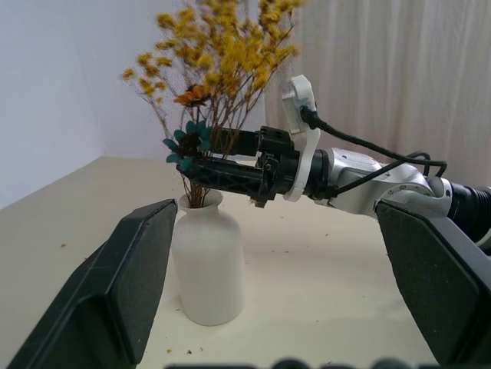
> How wide is the narrow-necked vase where the fingers would close on it in cm? A rough figure will do. Reply in plain English.
Just about 7 centimetres.
> Distance of the narrow-necked vase from the lens in cm? A rough figure will do. Reply in plain English.
About 29 centimetres from the camera.
